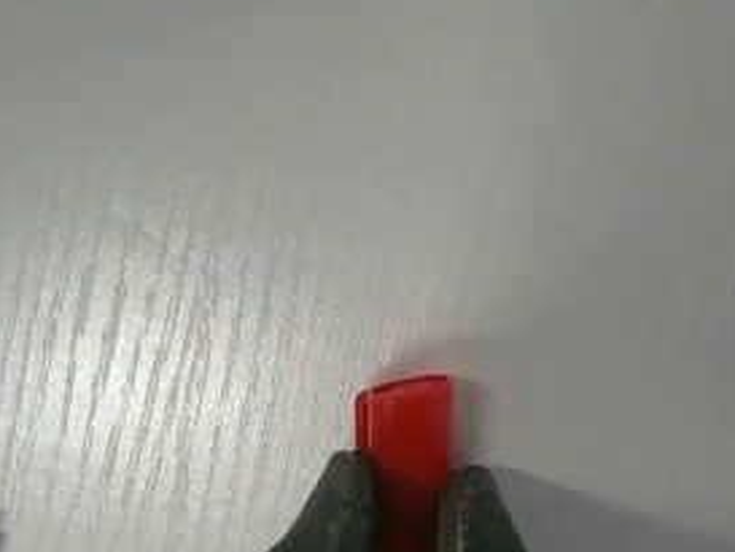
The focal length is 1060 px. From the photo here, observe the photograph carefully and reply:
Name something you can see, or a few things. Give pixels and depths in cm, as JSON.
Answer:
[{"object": "red pen cap", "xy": [407, 421], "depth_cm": 14.0}]

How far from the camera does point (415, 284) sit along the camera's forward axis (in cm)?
14.2

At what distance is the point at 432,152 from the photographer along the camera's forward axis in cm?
13.8

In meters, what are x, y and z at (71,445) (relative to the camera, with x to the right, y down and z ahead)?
(-0.043, 0.025, 0.157)

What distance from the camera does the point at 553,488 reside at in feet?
0.48

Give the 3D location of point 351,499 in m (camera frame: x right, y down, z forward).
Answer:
(-0.002, 0.027, 0.127)

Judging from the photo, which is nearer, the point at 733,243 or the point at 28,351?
the point at 733,243

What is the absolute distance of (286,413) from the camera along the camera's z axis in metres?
0.15

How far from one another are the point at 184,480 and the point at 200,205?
4.1 centimetres

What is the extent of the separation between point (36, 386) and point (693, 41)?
10.2cm

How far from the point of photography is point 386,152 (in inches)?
5.45

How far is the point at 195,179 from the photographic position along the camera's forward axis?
0.472 ft

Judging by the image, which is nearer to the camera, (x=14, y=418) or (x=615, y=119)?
(x=615, y=119)

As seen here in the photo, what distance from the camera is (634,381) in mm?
141

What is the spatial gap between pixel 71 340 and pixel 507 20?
0.244 ft

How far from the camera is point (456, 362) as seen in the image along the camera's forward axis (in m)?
0.14

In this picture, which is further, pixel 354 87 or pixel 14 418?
pixel 14 418
